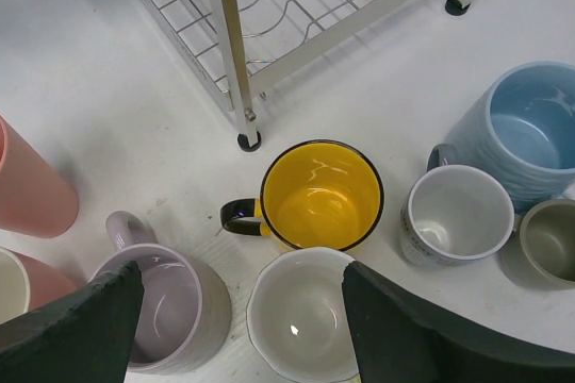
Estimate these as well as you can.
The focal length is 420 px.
Which has less clearance from the photo's bottom edge, the grey-green cup at (544,254) or the grey-blue cup at (523,133)?
Answer:
the grey-green cup
If the camera turned toward the grey-green cup at (544,254) and badly overshot, from which edge of the view would the grey-green cup at (544,254) leave, left or right?
Answer:
left
If y counts upward from the bottom of the image, does min(y of the grey-green cup at (544,254), y of the grey-blue cup at (523,133)) equal the y of the grey-green cup at (544,254)?
Answer:
yes
Which image half, left or right, should the arm drop a lid in so it is on the other side from the grey-green cup at (544,254)?
Answer:
left
